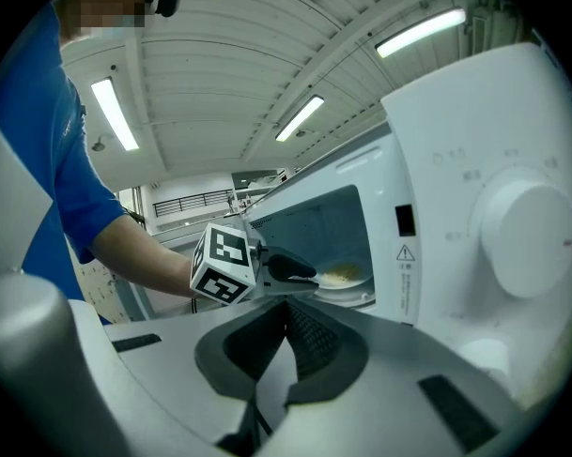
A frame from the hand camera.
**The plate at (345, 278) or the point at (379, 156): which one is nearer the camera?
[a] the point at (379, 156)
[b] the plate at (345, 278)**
[a]

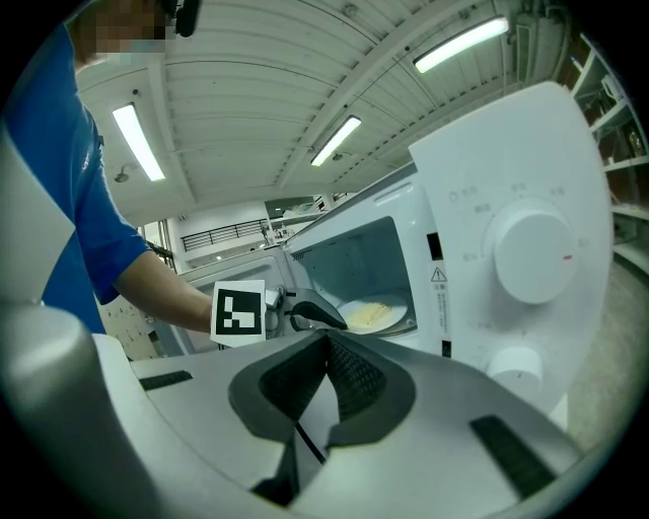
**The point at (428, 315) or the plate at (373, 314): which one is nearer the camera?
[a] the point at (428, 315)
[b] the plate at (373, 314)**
[a]

